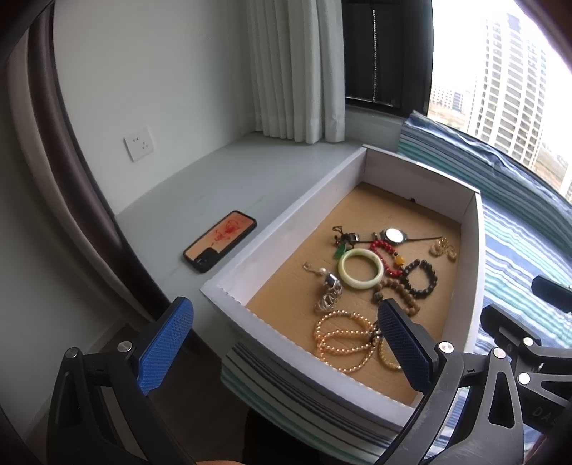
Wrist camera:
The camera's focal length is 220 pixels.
**Question:** Locate the white curtain and estimate the distance from the camera (metres).
**Answer:** column 292, row 67, 0.556m

**Question:** Work out how far the point at column 230, row 206 is from the camera's viewpoint. Measure in metres.
**Answer:** About 0.508m from the camera.

**Question:** Do you think the point at column 253, row 370 or the point at column 326, row 82 is closer to the camera?
**Answer:** I'd say the point at column 253, row 370.

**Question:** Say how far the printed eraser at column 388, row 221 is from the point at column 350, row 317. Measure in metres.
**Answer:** I can't find the printed eraser in this picture.

**Question:** I want to know how far the white cardboard box at column 286, row 229 is from the camera. Measure in metres.
**Answer:** It's about 0.325m away.

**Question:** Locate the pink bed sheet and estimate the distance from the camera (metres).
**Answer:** No pink bed sheet in view, so I can't say.

**Question:** Give a pixel on the wall socket, and its distance along the optical axis in metres.
**Answer:** column 139, row 143, 0.526m

